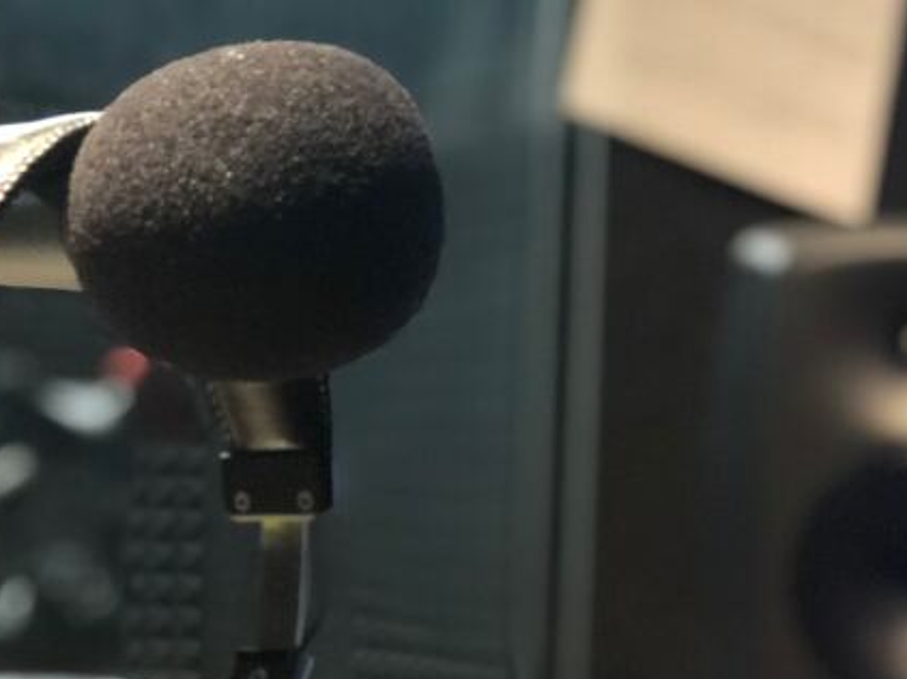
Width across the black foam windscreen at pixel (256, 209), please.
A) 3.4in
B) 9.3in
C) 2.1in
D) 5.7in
A
